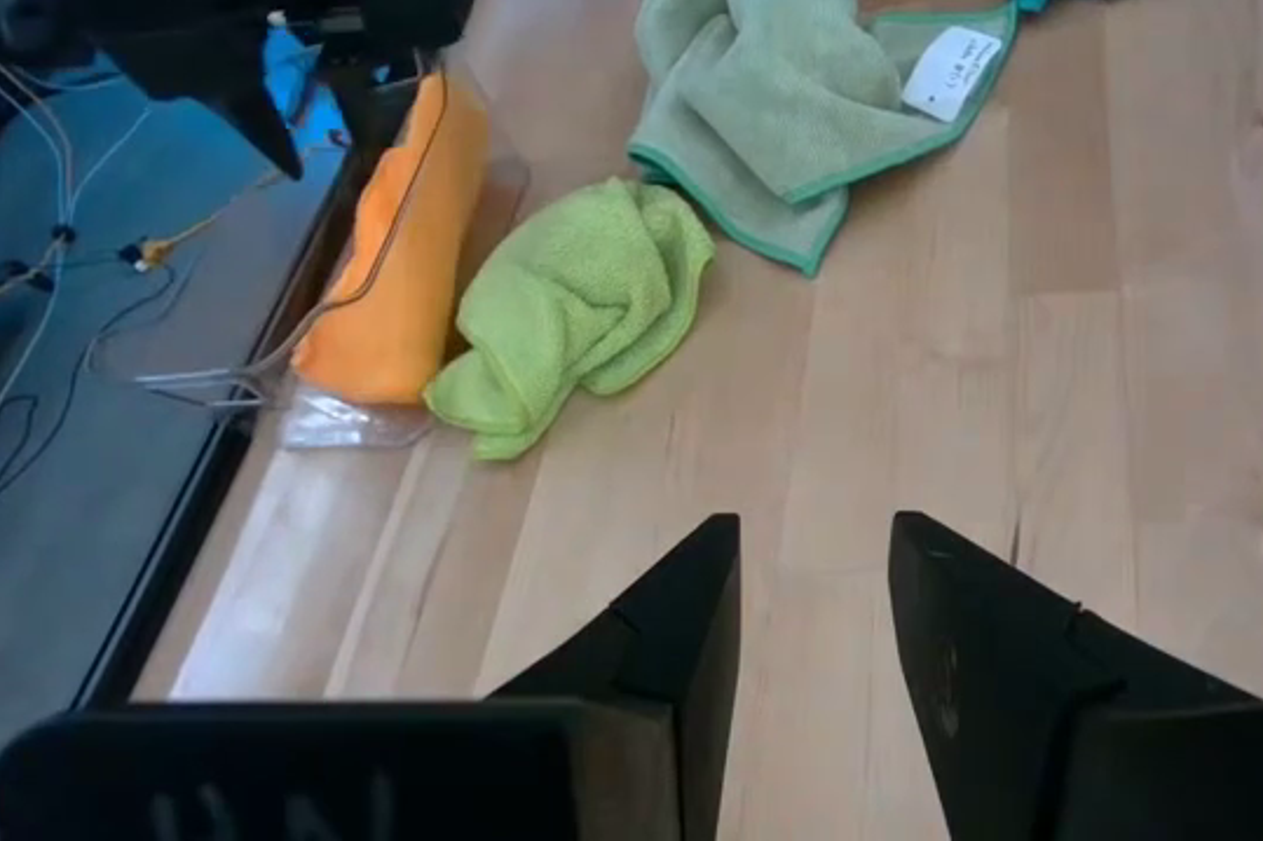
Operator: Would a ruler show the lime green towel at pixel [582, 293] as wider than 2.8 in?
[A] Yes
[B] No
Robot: [A]
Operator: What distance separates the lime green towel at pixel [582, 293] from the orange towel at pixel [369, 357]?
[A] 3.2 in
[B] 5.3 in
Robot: [B]
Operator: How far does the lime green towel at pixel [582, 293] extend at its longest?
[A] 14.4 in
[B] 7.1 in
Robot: [B]
